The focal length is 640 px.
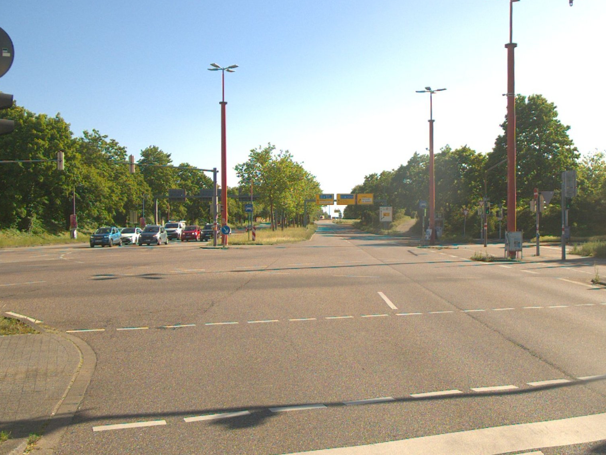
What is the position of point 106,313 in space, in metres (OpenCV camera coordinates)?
(-3.56, 1.48, 11.80)

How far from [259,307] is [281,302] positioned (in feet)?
2.44

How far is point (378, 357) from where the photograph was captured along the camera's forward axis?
25.5 feet

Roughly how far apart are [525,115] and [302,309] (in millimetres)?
58985

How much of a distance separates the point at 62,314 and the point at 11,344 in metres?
2.86

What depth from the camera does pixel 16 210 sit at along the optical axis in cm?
6380

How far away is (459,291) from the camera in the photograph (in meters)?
15.4

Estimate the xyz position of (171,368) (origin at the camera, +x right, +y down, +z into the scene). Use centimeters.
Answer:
(-147, 150, 726)

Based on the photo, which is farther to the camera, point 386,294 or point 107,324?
point 386,294

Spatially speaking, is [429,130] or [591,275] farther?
[429,130]

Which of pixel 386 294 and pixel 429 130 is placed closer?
pixel 386 294

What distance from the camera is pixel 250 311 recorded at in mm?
11767

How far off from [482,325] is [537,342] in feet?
5.25

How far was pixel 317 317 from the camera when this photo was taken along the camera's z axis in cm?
1121

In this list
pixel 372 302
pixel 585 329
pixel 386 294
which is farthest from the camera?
pixel 386 294

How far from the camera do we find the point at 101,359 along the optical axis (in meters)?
7.80

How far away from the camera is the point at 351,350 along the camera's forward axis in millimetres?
8266

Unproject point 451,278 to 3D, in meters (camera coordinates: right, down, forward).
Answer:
(4.36, 1.43, 18.87)

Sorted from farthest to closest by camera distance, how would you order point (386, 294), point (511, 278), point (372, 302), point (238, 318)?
point (511, 278) → point (386, 294) → point (372, 302) → point (238, 318)

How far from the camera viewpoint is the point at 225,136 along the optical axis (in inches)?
1893

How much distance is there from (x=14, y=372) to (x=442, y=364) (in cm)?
466

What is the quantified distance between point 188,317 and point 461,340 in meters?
4.72

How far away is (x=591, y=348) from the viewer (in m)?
8.48
